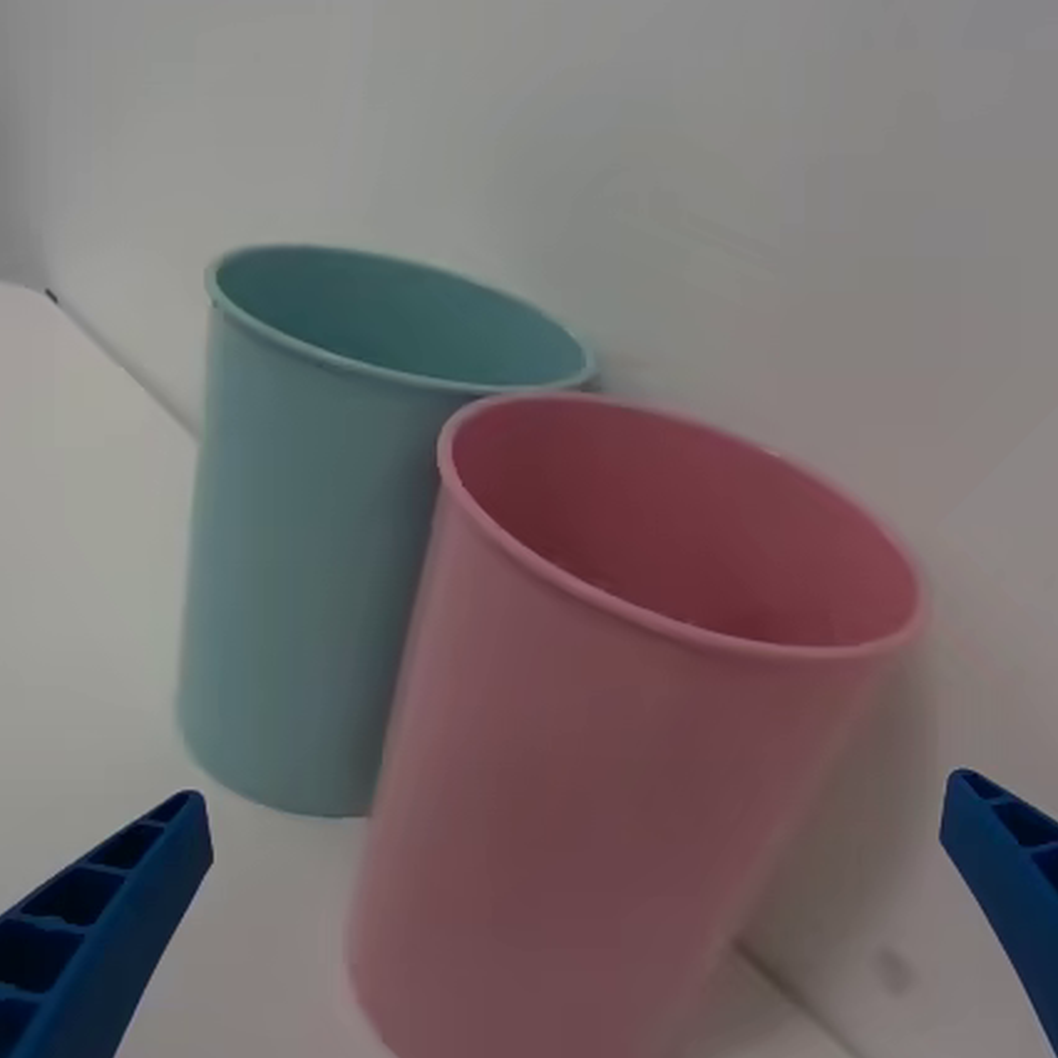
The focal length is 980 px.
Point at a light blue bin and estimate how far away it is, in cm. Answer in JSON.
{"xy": [311, 552], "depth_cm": 38.5}
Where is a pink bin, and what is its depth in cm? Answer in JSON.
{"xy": [632, 776], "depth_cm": 27.9}
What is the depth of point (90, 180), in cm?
77.3
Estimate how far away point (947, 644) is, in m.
0.367
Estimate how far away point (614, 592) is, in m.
0.411
